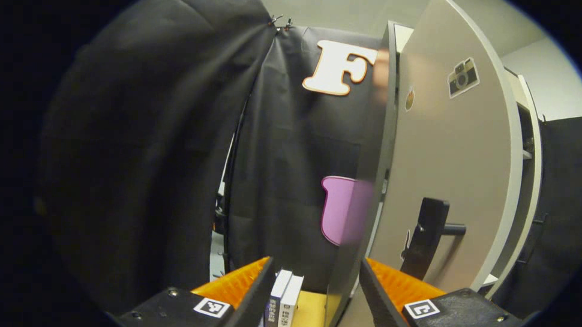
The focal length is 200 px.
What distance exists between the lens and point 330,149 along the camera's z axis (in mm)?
658

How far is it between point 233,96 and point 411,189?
0.604 metres

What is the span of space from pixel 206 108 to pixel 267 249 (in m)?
0.614

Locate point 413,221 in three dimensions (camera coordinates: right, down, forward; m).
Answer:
(0.145, 0.079, 0.187)

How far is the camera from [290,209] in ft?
2.240

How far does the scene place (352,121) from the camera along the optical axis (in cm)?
63.7

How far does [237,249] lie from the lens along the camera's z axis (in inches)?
25.89

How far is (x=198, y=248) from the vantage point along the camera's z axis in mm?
553

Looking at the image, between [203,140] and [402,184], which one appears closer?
[402,184]

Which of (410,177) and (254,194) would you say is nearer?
(410,177)

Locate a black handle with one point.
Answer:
[429, 236]

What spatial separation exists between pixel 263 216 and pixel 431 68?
0.695m

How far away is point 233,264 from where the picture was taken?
2.173 feet

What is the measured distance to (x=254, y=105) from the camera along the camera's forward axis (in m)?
0.668

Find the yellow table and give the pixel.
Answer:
(308,323)

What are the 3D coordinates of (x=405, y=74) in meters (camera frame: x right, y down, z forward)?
(0.203, -0.197, 0.275)

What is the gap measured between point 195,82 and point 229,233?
58.7cm

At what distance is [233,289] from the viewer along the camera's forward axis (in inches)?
3.50
